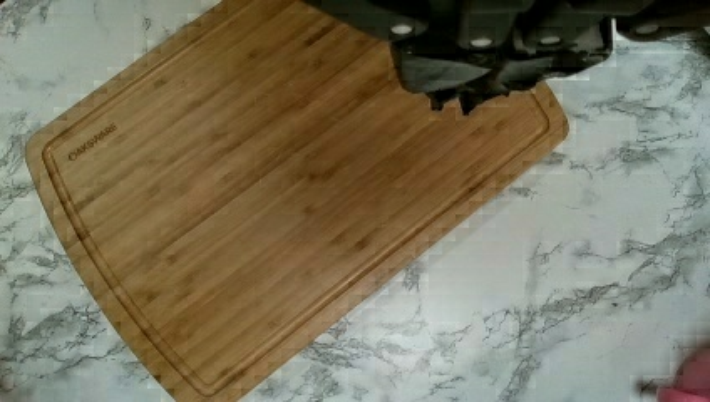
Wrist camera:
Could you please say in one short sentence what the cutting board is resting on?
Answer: The cutting board is resting on a marble-patterned surface.
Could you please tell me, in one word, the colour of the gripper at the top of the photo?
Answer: Black
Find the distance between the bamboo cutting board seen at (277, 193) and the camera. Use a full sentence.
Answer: Looking through the camera, the bamboo cutting board seen at (277, 193) is about 17.5 in away.
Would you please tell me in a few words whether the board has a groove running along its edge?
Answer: Yes, it does.
